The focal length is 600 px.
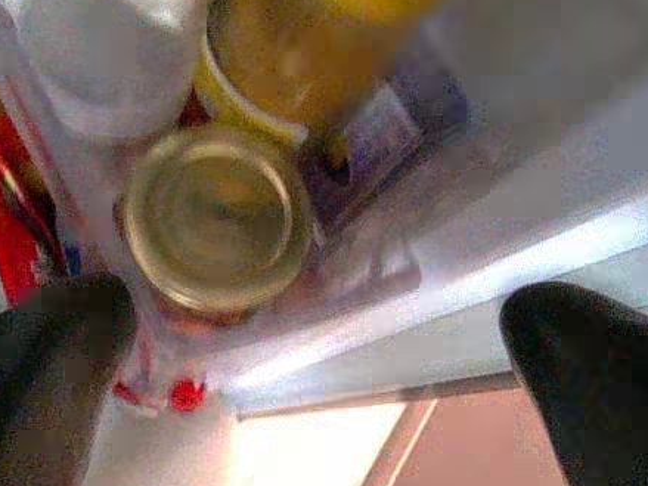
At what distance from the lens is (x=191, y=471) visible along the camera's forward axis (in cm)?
67.2

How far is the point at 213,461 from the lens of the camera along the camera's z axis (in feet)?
2.244

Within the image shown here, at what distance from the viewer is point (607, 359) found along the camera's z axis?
0.082 meters

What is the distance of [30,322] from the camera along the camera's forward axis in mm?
74

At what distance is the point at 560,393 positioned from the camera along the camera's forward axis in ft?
0.291

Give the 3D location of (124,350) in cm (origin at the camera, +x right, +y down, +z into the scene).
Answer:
(-3.5, 1.9, 10.4)

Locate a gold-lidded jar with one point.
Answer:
(217, 219)

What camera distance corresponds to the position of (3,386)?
0.209ft

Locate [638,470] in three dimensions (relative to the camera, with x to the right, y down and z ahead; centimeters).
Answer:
(3.8, 2.7, 7.5)

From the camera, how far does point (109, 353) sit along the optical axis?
93mm

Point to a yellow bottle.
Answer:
(307, 19)

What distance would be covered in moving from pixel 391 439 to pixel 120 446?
349 mm

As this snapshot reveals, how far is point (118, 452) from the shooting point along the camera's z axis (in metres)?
0.647
